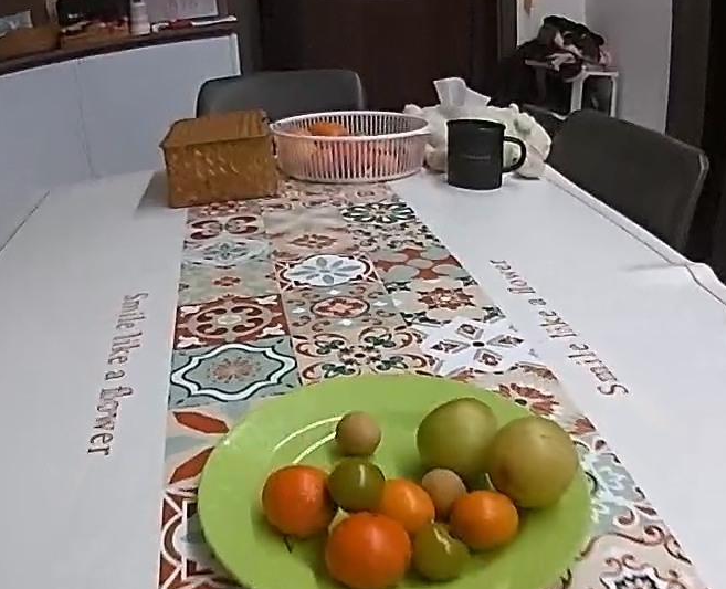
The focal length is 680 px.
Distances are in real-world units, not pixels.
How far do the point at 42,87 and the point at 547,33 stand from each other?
1657 millimetres

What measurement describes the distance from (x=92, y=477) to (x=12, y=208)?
180.1 centimetres

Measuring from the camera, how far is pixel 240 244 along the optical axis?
79.2cm

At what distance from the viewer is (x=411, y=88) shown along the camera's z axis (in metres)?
2.522

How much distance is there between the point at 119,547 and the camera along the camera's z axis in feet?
1.128

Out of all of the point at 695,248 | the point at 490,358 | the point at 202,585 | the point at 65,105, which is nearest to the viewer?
the point at 202,585

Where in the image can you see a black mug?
(479, 156)

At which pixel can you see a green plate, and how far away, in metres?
(255, 557), 0.319 metres

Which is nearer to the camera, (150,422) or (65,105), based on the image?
(150,422)

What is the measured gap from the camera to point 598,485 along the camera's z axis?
1.291ft

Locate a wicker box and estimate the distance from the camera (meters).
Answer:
(219,159), 0.943 meters

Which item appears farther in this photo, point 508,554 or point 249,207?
point 249,207

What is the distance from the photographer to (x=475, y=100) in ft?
3.718

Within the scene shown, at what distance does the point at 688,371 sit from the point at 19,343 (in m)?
0.602

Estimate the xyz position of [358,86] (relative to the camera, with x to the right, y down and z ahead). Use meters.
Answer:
(-0.002, -0.470, 1.484)

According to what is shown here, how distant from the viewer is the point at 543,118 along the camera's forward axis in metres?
2.167

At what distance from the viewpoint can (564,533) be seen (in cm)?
32.8

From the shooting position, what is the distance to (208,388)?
19.63 inches

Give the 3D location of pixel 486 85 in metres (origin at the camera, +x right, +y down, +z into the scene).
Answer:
(0.476, -0.810, 2.496)

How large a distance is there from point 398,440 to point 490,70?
228.2 cm
